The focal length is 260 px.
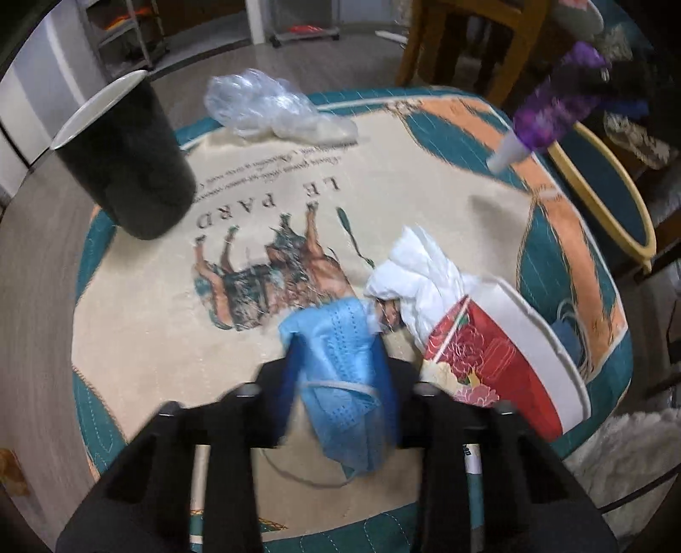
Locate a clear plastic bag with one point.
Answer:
[268, 106]

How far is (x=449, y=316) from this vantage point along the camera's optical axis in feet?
0.40

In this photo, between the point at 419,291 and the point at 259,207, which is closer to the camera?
the point at 419,291

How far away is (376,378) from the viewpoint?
10.6cm

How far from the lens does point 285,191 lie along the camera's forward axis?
0.19 metres

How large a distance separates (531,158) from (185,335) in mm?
359

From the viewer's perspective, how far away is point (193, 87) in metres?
0.73

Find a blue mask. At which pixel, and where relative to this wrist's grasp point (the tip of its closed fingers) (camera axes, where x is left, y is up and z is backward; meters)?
(345,374), offset (-0.004, -0.007, 0.021)

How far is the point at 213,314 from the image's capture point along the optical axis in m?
0.15

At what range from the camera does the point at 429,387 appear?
0.265 feet

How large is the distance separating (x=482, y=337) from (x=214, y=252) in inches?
6.65

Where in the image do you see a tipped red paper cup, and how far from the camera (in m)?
(502, 357), 0.100 m

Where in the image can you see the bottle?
(549, 111)

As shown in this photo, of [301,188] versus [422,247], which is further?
[301,188]

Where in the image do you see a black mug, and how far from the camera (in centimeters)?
(132, 170), 11.6 centimeters

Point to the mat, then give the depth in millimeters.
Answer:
(149, 332), 139 millimeters

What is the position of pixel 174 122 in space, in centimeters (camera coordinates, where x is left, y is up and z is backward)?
(53.6, 51.2, -62.2)

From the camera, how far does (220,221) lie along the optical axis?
175 mm

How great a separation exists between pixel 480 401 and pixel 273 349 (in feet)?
0.37

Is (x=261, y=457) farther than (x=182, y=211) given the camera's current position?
No

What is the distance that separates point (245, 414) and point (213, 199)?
0.556ft

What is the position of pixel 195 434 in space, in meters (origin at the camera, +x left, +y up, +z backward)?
(0.046, -0.051, -0.065)

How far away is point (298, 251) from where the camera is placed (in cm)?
16.6
